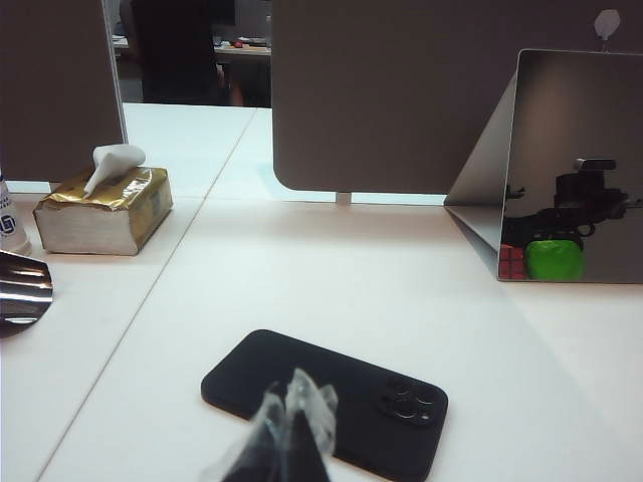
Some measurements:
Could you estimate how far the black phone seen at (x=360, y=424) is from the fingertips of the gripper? about 215 mm
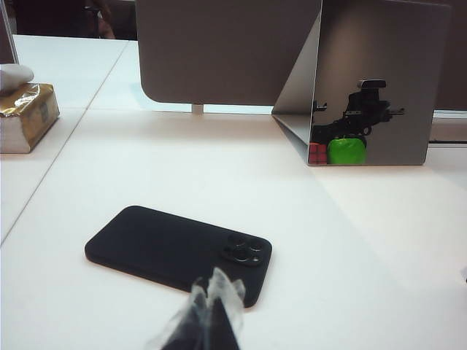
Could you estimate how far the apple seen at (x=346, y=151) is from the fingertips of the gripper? about 444 mm
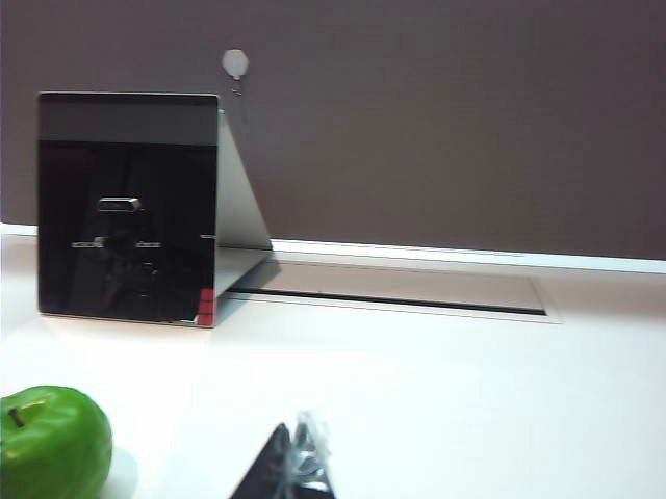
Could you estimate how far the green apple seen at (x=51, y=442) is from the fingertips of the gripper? about 218 mm
